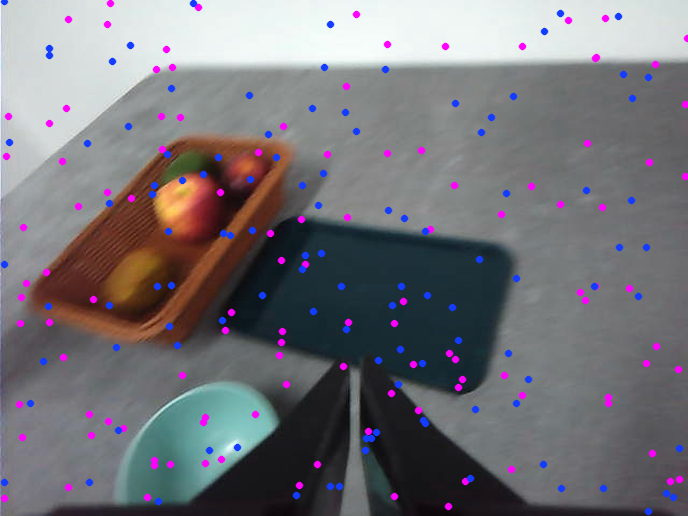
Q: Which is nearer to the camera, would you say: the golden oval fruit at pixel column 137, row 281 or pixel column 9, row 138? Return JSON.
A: {"estimate": "golden oval fruit at pixel column 137, row 281"}
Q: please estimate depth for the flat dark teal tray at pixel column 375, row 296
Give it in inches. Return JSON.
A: {"estimate_in": 18.5}
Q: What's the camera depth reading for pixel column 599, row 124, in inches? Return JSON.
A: {"estimate_in": 22.2}
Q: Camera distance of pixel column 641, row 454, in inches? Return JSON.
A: {"estimate_in": 13.1}
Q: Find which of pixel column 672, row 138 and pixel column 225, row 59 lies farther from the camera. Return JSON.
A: {"estimate": "pixel column 225, row 59"}
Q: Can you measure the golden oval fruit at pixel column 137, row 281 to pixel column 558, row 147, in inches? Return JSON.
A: {"estimate_in": 18.8}
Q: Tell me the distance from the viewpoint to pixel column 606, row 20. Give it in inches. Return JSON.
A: {"estimate_in": 23.8}
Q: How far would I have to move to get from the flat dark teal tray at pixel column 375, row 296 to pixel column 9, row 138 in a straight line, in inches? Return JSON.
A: {"estimate_in": 47.8}
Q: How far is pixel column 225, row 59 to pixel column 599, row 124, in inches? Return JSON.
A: {"estimate_in": 25.7}
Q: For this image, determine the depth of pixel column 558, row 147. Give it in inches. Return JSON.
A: {"estimate_in": 21.8}
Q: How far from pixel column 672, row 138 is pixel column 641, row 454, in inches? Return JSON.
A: {"estimate_in": 14.0}
